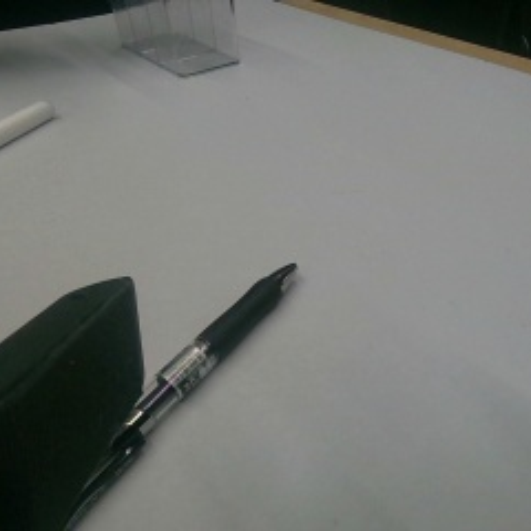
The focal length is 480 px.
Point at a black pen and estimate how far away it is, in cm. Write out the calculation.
Location: (184, 370)
Endpoints: (157, 373), (183, 397)
Span in the image = √((183 − 157)² + (397 − 373)²) = 35 px
Real span ≈ 1.2 cm
Depth = focal length × real span / span in the image = 480 × 1.2 / 35 = 16.5 cm
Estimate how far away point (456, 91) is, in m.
0.370
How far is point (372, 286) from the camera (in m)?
0.203
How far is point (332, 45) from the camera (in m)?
0.465
